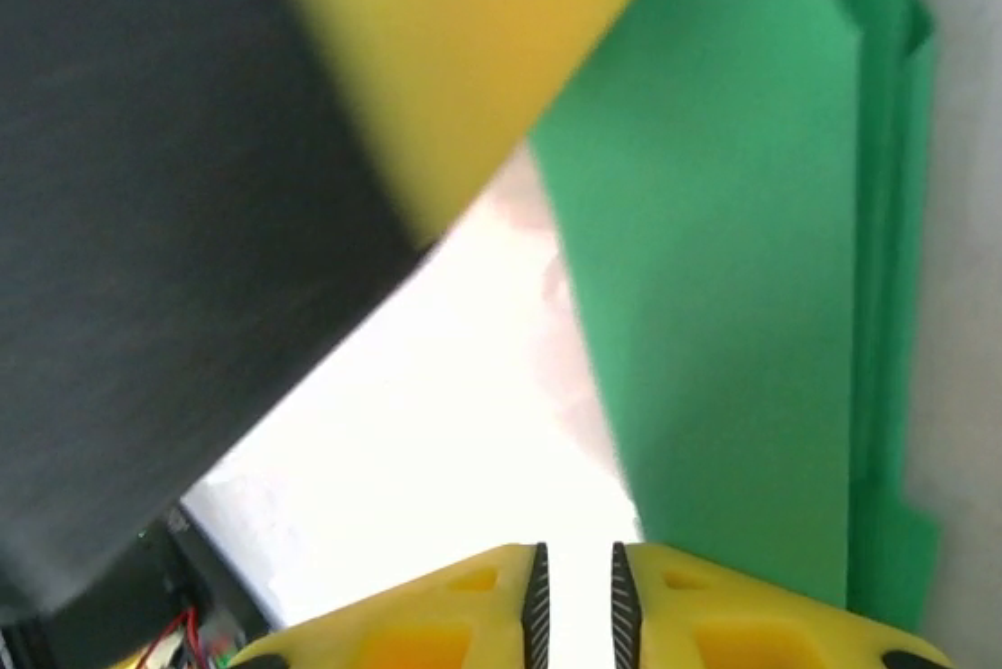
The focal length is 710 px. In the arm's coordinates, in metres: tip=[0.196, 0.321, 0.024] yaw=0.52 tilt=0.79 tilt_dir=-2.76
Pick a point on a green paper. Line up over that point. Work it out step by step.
Green paper: at (698, 146)
Where the gripper would land: (635, 537)
Error right in the picture ≈ 0.007 m
Error up in the picture ≈ 0.055 m
Picture right, in the arm's axes = (cos(yaw), sin(yaw)) = (cos(0.52), sin(0.52)) = (0.868, 0.497)
Picture up, in the arm's axes = (-sin(yaw), cos(yaw)) = (-0.497, 0.868)
Move = error right * picture right + error up * picture up = 0.007 * (0.868, 0.497) + 0.055 * (-0.497, 0.868) = (-0.021, 0.051) m
Target = tip + move = (0.196, 0.321) + (-0.021, 0.051) = (0.175, 0.372) m
Distance to move = sqrt((-0.021)^2 + 0.051^2) = 0.055 m
Lined up already (within 0.02 m)? 0.055 >= 0.02, so no
